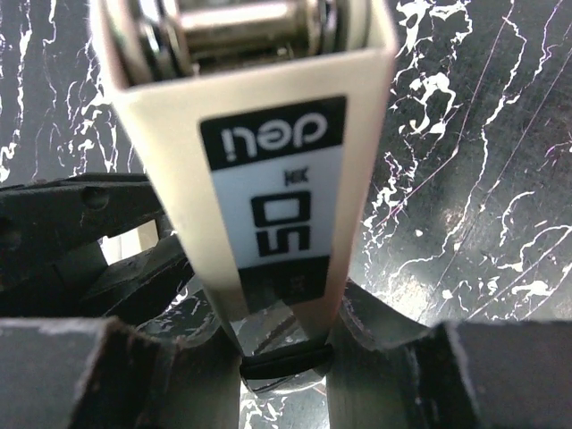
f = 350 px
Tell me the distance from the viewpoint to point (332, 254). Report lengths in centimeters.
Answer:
7.4 cm
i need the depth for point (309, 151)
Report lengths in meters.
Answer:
0.052 m
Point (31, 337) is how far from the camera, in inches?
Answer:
1.3 in
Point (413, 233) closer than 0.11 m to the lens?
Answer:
nope
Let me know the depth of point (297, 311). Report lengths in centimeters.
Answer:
9.0 cm
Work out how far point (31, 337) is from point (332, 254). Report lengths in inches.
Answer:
2.1 in
